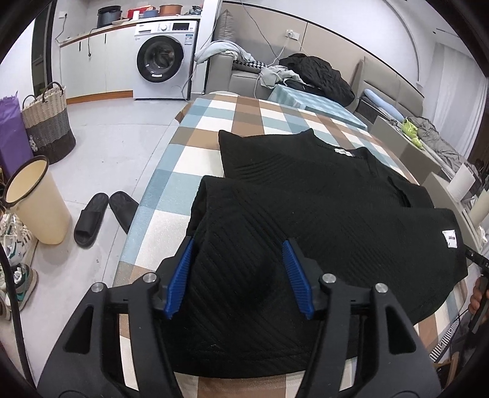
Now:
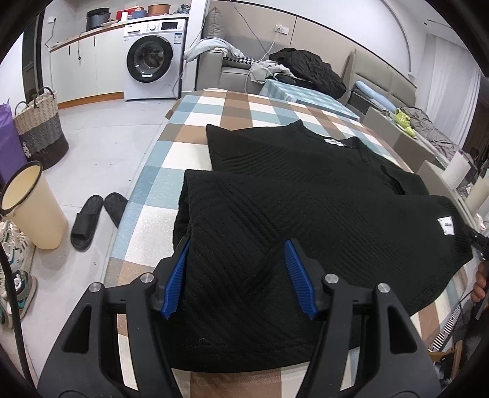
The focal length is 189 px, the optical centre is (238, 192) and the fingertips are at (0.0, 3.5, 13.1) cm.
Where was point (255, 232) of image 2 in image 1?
[268, 244]
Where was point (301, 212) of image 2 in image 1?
[313, 224]
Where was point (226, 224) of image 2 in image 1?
[240, 236]
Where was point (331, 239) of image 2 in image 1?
[339, 252]
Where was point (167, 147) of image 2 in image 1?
[178, 150]
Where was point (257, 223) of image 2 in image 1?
[272, 234]
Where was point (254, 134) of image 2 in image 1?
[265, 142]
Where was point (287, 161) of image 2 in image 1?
[298, 171]
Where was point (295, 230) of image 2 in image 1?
[307, 241]
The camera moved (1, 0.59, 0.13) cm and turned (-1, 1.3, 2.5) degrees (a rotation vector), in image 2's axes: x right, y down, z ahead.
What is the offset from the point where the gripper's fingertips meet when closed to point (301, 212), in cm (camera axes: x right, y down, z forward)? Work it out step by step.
In image 1: (313, 224)
Lens distortion: small
With the camera's turn undone = (313, 224) rotated by (1, -1.3, -2.5) degrees = (309, 217)
Disparity in x = 309 - 301 = 8 px, too small to triangulate
Depth ≈ 16.4 cm
Right of the camera ≈ 5.7 cm
Down from the camera ≈ 1.8 cm
From the fingertips = (right, down, depth) - fingertips = (5.7, 1.8, 16.4) - (0.0, 3.5, 13.1) = (5.7, -1.7, 3.3) cm
Between the fingers? no
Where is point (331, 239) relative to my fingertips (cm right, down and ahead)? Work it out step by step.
In image 1: (339, 252)
Lens distortion: too large to triangulate
Depth ≈ 15.9 cm
Right of the camera ≈ 8.7 cm
Down from the camera ≈ 4.4 cm
From the fingertips = (right, down, depth) - fingertips = (8.7, 4.4, 15.9) - (0.0, 3.5, 13.1) = (8.7, 0.9, 2.8) cm
Between the fingers? no
